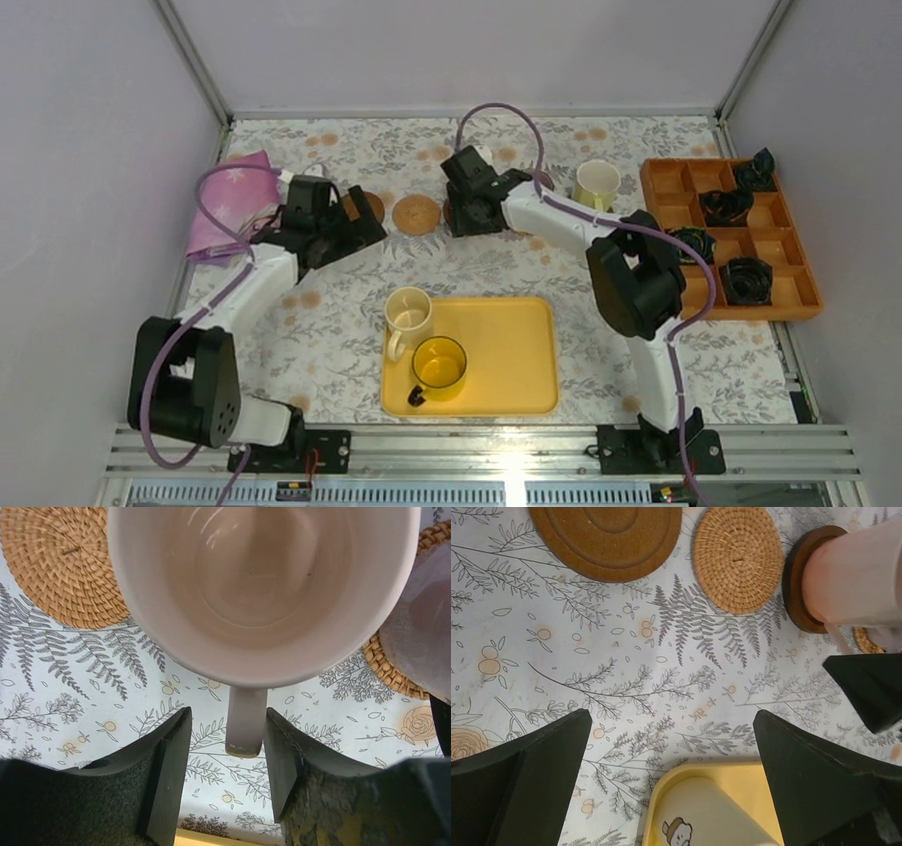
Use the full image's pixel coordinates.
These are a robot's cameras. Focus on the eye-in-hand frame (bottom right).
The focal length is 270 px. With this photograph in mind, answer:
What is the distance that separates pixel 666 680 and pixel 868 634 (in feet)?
0.869

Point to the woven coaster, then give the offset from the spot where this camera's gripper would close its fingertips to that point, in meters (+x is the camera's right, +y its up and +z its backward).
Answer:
[737, 557], offset (0.057, 0.128, -0.096)

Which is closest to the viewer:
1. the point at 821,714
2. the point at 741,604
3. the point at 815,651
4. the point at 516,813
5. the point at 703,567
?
the point at 516,813

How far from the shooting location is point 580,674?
214 mm

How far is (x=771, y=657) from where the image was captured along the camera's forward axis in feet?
0.953

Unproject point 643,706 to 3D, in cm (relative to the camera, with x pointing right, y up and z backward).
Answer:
(-3.0, -2.3, -24.1)

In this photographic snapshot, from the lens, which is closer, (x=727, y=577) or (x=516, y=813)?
(x=516, y=813)

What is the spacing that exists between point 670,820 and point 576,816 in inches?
3.24

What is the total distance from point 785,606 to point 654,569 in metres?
0.150

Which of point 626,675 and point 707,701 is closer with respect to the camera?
point 626,675

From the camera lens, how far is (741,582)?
0.252m

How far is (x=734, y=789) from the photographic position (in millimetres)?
302

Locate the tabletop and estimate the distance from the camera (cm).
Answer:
(627, 683), 23.1 cm

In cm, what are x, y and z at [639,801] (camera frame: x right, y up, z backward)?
(-3.7, -11.5, -25.8)

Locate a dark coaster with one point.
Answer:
(794, 584)

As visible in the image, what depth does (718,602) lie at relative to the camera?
246mm

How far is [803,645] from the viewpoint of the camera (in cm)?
30.7

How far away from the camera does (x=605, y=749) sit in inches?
9.23

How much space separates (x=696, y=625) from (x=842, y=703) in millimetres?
242

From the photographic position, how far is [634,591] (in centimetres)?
21.8
